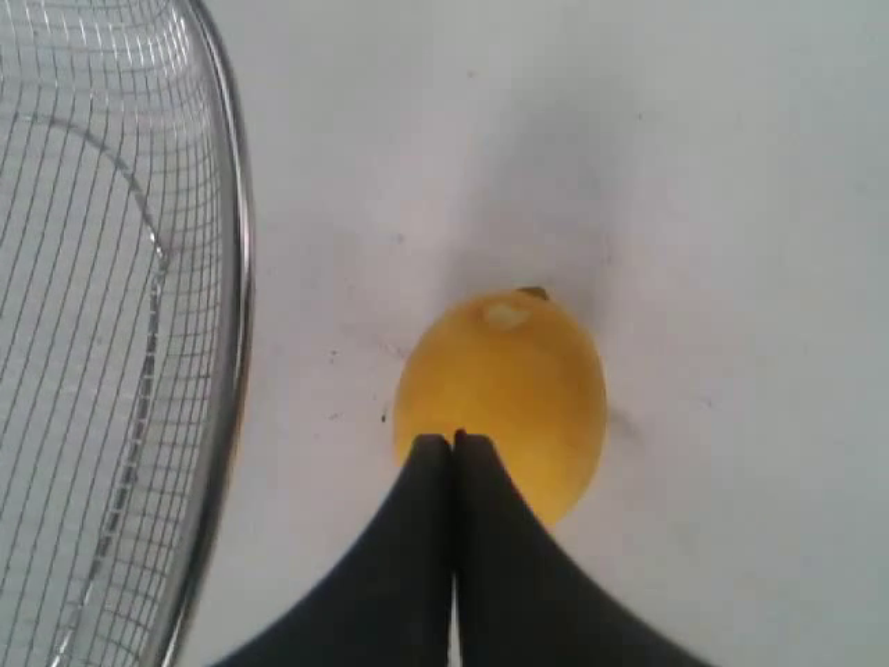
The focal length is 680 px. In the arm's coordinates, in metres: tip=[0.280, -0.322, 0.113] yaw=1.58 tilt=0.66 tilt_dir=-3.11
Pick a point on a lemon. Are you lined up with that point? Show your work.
Lemon: pixel (506, 382)
Where the gripper would land if lowered straight down: (451, 499)
Gap right in the picture ≈ 0.012 m
Gap up in the picture ≈ 0.025 m
Picture right, in the arm's axes = (cos(yaw), sin(yaw)) = (cos(1.58), sin(1.58)) = (-0.009, 1.000)
Picture up, in the arm's axes = (-sin(yaw), cos(yaw)) = (-1.000, -0.009)
Move = gap right * picture right + gap up * picture up = 0.012 * (-0.009, 1.000) + 0.025 * (-1.000, -0.009) = (-0.025, 0.012) m
Goal = tip + move = (0.280, -0.322) + (-0.025, 0.012) = (0.255, -0.310) m
Length of the move = sqrt((-0.025)^2 + 0.012^2) = 0.028 m
Lined up (within 0.02 m)? 0.028 >= 0.02, so no
